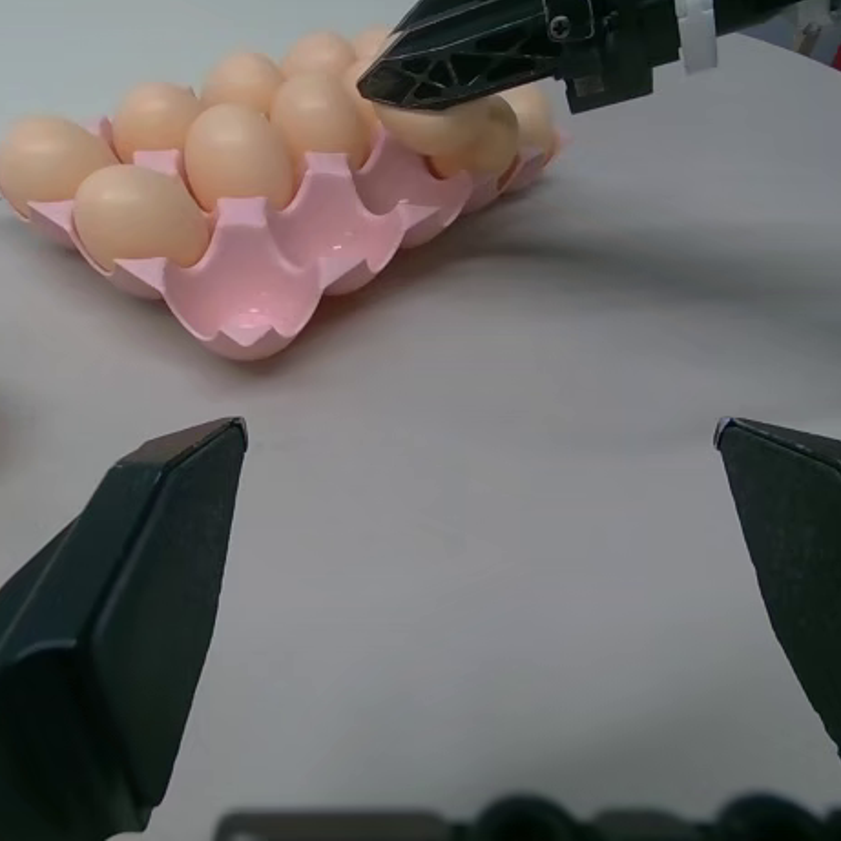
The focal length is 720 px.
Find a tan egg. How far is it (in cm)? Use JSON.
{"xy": [234, 155], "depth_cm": 25.6}
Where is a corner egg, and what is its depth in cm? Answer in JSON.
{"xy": [46, 155], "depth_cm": 24.4}
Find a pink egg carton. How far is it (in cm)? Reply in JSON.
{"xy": [245, 301], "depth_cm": 25.0}
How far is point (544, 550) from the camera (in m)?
0.206
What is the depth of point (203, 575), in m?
0.083
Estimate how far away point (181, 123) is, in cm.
26.9
